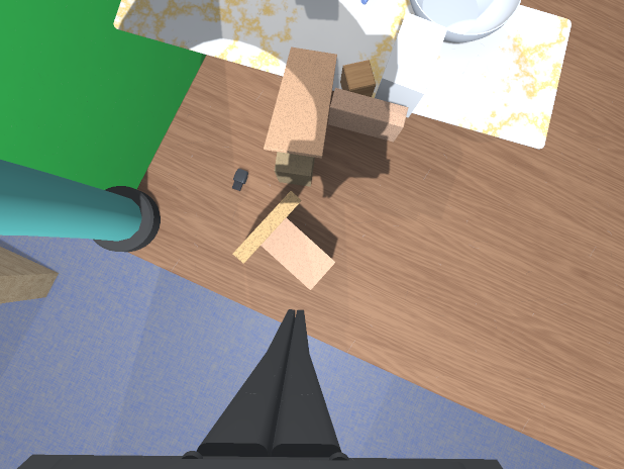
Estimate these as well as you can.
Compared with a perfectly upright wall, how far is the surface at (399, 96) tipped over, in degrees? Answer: approximately 0°
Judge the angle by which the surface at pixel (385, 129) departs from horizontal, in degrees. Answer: approximately 90°
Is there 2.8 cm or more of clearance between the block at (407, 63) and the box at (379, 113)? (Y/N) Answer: N
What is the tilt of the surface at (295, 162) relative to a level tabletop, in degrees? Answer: approximately 0°
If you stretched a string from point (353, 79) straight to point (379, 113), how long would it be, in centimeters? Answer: approximately 6.1 cm
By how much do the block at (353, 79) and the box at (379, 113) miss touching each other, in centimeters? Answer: approximately 0.6 cm
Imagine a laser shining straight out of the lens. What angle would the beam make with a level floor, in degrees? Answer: approximately 85°
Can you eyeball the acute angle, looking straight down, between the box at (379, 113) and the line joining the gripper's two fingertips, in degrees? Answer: approximately 13°
